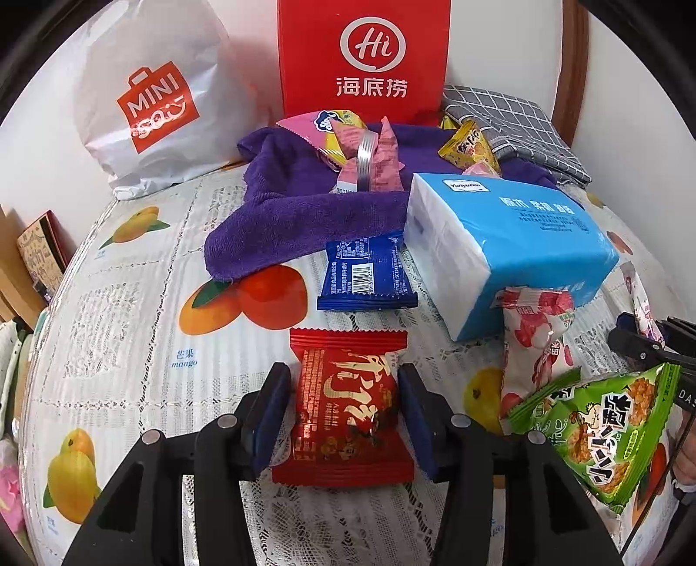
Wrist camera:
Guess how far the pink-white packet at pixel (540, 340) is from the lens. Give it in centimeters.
10.0 cm
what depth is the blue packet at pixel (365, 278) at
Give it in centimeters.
14.7 cm
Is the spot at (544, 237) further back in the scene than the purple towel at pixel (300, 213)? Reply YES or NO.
NO
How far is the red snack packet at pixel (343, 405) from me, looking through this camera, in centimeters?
9.6 cm
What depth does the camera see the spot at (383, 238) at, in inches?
6.5 in
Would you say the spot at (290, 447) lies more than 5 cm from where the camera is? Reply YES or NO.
YES
